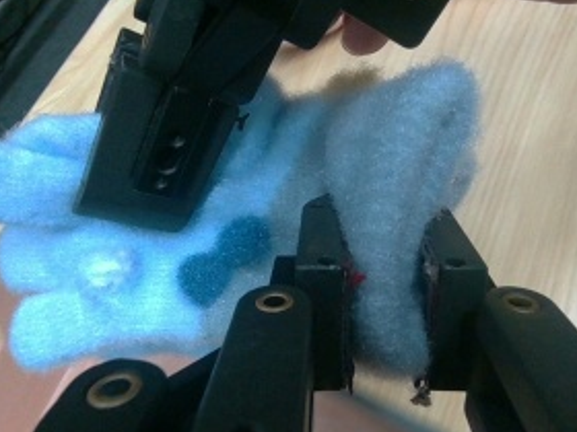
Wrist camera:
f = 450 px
camera range to the spot at pixel <347, 344> = 79 mm
the spot at pixel <400, 200> depth from viewpoint = 83 mm
Euclidean distance the spot at pixel <157, 284> to the spot at pixel <25, 270> = 43 mm
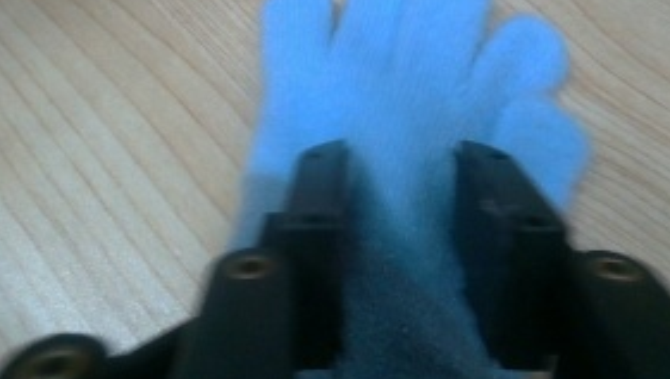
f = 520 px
camera range to the spot at pixel <568, 199> = 104 mm
the spot at pixel <380, 325> depth from viewpoint = 85 mm
Euclidean distance the spot at pixel <568, 199> to the spot at pixel <647, 272> = 39 mm
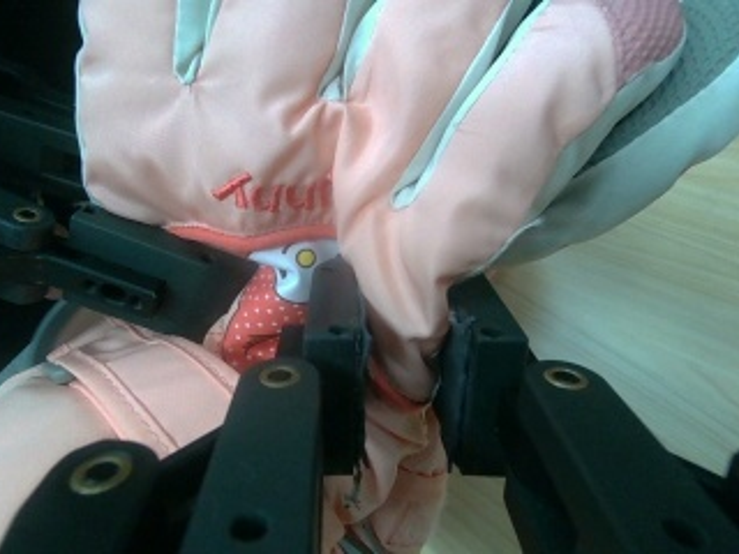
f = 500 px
camera range to the spot at pixel <294, 220> = 92 mm
the spot at pixel <54, 171> depth from viewpoint = 119 mm
Euclidean distance the spot at pixel <527, 65> to the spot at pixel <608, 137> = 22 mm
